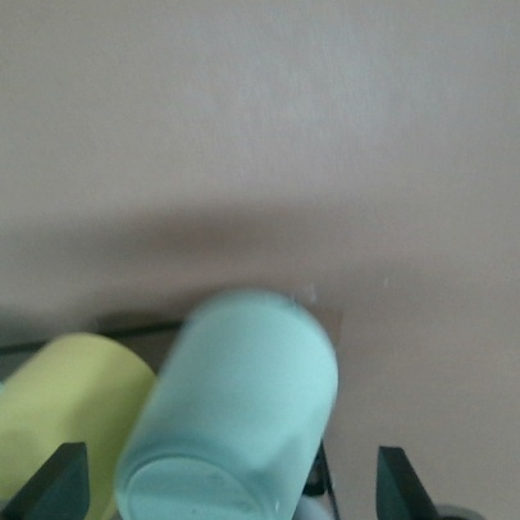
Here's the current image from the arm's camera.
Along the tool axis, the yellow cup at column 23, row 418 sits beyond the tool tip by 11 mm.
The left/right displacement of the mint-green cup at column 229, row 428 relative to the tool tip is 2 mm left.
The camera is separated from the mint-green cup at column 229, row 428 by 160 mm.
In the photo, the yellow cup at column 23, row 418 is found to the left of the gripper.
